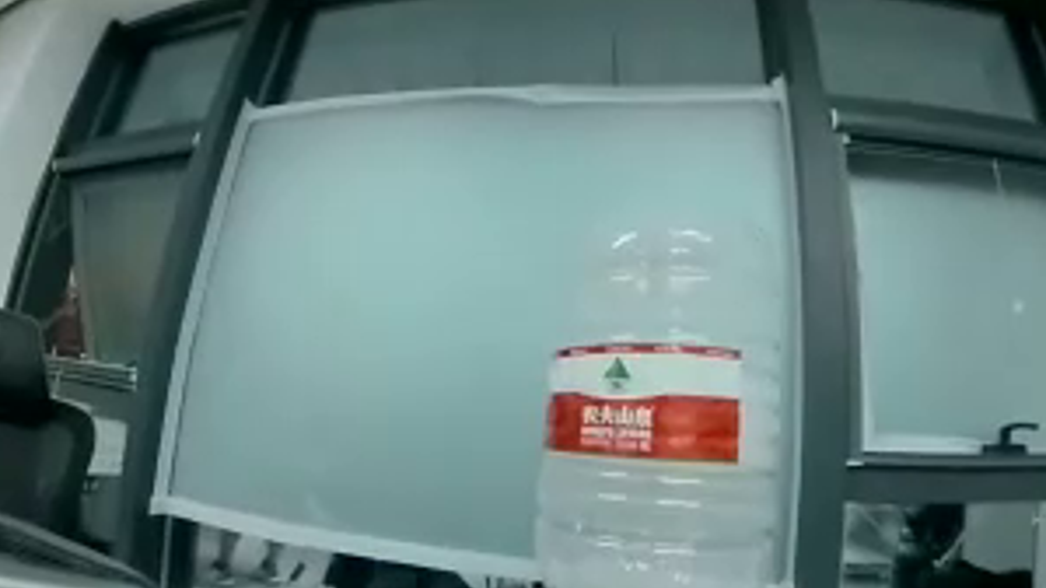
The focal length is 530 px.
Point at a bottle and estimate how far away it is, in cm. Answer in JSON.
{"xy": [655, 498], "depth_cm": 42.0}
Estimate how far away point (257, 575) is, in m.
1.27
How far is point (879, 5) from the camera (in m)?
1.29
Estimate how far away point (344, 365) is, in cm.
126.6
